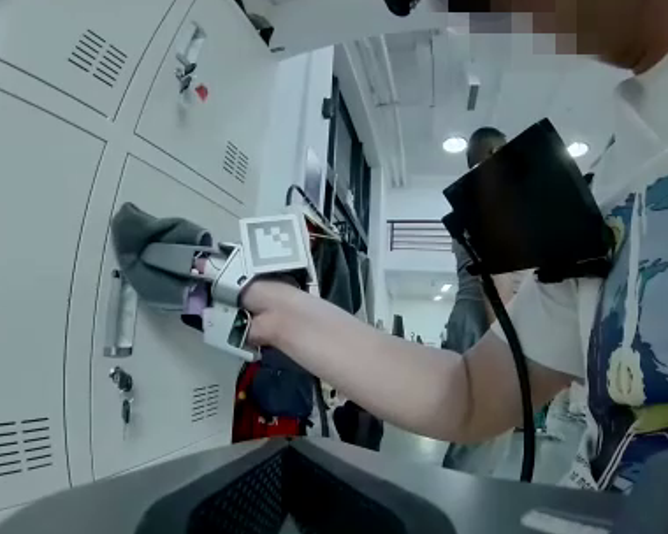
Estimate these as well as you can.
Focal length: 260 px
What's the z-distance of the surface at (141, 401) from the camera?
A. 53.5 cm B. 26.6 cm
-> B.
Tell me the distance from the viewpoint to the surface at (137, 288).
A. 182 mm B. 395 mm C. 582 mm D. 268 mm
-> D.
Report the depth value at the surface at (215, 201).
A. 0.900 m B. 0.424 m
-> B.
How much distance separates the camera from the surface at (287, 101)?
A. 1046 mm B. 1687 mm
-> B.
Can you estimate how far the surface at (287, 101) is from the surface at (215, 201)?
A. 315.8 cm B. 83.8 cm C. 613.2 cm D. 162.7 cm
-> D.
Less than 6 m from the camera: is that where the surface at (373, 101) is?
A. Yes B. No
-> A.
